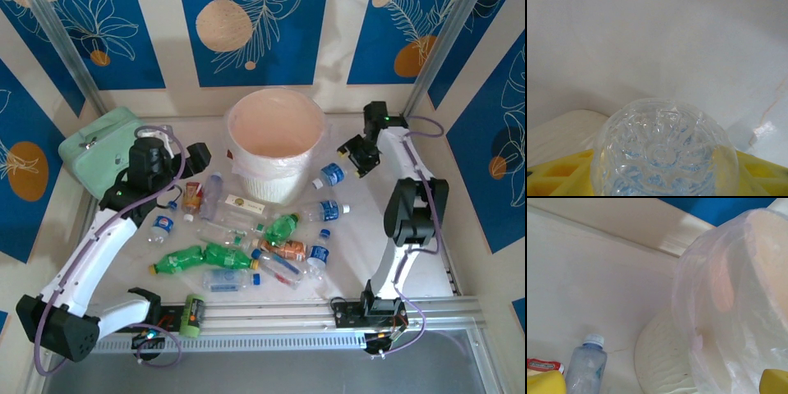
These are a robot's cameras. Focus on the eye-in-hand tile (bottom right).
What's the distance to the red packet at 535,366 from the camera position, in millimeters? 264 mm.
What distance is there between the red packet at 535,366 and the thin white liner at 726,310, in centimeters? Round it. 25 cm
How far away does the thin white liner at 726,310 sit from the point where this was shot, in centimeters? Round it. Somewhere near 19 cm.
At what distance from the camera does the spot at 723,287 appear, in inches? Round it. Somewhere near 8 in.
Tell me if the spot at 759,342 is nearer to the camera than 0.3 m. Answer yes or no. Yes
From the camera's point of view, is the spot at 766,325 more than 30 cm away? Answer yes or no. No
